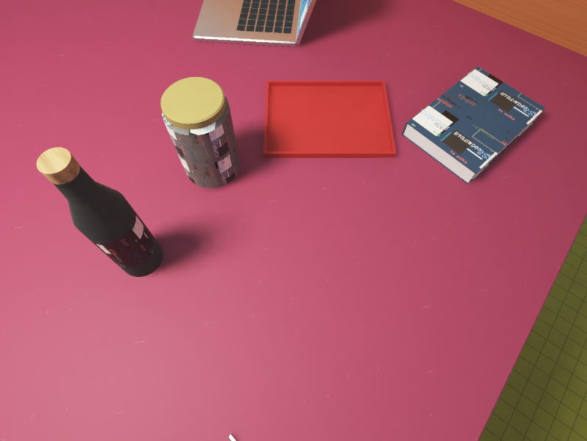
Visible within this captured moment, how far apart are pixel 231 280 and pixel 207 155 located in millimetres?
178

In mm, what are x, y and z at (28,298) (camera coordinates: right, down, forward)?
(-364, 107, 520)

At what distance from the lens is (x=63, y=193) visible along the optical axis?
369mm

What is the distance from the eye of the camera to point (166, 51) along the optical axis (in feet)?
2.48

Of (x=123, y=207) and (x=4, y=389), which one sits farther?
(x=4, y=389)

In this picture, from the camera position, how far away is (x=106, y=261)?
546 millimetres

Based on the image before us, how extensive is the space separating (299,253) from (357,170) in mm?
176

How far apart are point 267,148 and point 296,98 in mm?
127

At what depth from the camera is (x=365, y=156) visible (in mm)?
630

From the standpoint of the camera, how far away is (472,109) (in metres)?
0.65

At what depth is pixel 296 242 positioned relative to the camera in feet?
1.84

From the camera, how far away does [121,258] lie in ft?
1.55

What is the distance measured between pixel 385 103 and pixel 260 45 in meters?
0.28

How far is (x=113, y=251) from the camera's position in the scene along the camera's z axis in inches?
17.85

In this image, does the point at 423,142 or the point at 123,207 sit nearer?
the point at 123,207

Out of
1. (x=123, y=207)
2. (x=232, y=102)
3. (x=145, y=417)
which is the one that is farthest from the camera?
(x=232, y=102)

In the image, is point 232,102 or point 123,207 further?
point 232,102

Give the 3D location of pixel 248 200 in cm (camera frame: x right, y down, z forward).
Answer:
(-7.1, -3.2, 59.5)

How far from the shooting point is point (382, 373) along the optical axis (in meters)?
0.48

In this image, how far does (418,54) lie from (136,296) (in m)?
0.68

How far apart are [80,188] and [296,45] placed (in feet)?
1.80

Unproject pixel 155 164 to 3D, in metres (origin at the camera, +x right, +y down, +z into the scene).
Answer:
(-0.228, -0.093, 0.627)

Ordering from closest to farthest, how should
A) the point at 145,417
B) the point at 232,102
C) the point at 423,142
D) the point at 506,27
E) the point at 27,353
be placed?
the point at 145,417, the point at 27,353, the point at 423,142, the point at 232,102, the point at 506,27
